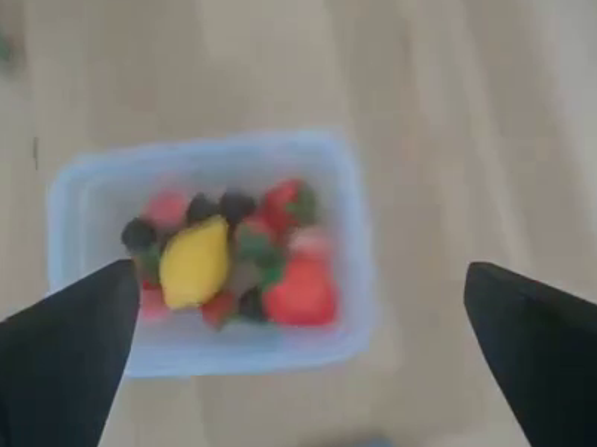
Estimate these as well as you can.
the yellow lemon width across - 4 centimetres.
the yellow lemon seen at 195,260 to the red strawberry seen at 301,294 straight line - 7 centimetres.
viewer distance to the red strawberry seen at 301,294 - 29 centimetres.
